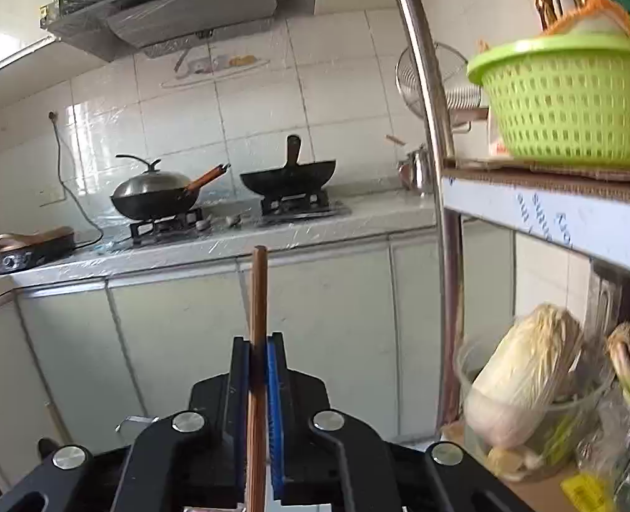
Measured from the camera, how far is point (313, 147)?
4.856 ft

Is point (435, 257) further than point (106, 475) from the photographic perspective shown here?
Yes

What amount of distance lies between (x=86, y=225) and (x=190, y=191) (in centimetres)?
69.8

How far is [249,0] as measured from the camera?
1.144 metres

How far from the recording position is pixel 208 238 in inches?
38.71

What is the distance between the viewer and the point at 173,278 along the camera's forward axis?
98.6cm

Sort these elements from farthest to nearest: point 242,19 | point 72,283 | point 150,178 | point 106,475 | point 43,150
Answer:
1. point 43,150
2. point 242,19
3. point 150,178
4. point 72,283
5. point 106,475

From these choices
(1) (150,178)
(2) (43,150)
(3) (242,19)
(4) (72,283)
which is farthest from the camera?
(2) (43,150)

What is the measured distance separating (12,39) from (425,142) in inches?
66.17

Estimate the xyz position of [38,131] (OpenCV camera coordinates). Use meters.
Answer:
(-1.266, -0.587, 1.386)

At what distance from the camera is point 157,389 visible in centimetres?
106.2

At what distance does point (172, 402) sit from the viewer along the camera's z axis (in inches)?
42.33

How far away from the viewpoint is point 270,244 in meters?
0.966

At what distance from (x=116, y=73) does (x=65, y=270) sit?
0.934 m

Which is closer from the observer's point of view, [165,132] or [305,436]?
[305,436]

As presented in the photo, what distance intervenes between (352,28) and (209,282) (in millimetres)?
1160

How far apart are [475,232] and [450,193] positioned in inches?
23.60

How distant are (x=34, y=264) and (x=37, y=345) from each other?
0.280 meters

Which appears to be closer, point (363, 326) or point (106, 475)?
point (106, 475)

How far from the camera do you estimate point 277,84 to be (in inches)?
55.91

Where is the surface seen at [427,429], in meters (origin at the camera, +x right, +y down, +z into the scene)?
(0.387, 0.564, 1.142)

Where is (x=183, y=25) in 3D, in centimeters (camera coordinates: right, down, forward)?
(-47.4, -88.7, 122.4)

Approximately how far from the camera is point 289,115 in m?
1.449
